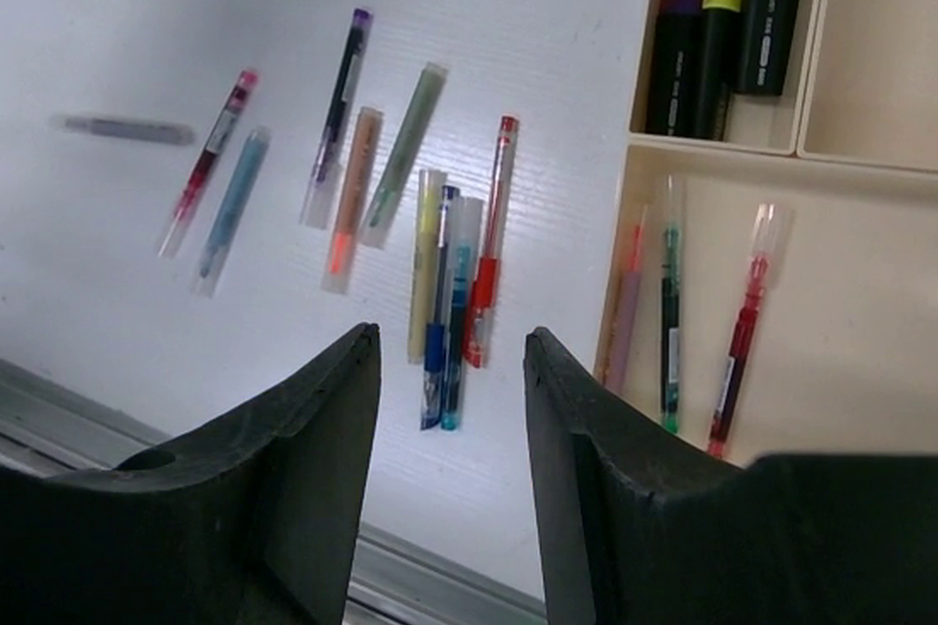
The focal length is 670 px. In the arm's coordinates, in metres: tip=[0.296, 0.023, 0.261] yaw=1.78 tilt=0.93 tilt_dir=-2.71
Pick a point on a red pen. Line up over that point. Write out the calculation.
Red pen: at (479, 327)
Going straight down, the gripper lands at: (587, 298)
Gap right in the picture ≈ -0.063 m
Gap up in the picture ≈ -0.018 m
Picture right, in the arm's axes = (cos(yaw), sin(yaw)) = (cos(1.78), sin(1.78)) = (-0.208, 0.978)
Picture up, in the arm's axes = (-sin(yaw), cos(yaw)) = (-0.978, -0.208)
Move = gap right · picture right + gap up · picture up = -0.063 · (-0.208, 0.978) + (-0.018) · (-0.978, -0.208) = (0.031, -0.058) m
Target = tip + move = (0.296, 0.023) + (0.031, -0.058) = (0.327, -0.035) m
Distance to move = √(0.031² + (-0.058)²) = 0.066 m
Lined up to begin with (within 0.02 m)? 0.066 ≥ 0.02, so no
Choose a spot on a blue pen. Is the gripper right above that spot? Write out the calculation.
Blue pen: at (213, 258)
Going straight down, the gripper lands at: (587, 298)
Gap right in the picture ≈ -0.253 m
Gap up in the picture ≈ 0.023 m
Picture right, in the arm's axes = (cos(yaw), sin(yaw)) = (cos(1.78), sin(1.78)) = (-0.208, 0.978)
Picture up, in the arm's axes = (-sin(yaw), cos(yaw)) = (-0.978, -0.208)
Move = gap right · picture right + gap up · picture up = -0.253 · (-0.208, 0.978) + 0.023 · (-0.978, -0.208) = (0.030, -0.252) m
Target = tip + move = (0.296, 0.023) + (0.030, -0.252) = (0.326, -0.229) m
Distance to move = √(0.030² + (-0.252)²) = 0.254 m
Lined up (within 0.02 m)? 0.254 ≥ 0.02, so no
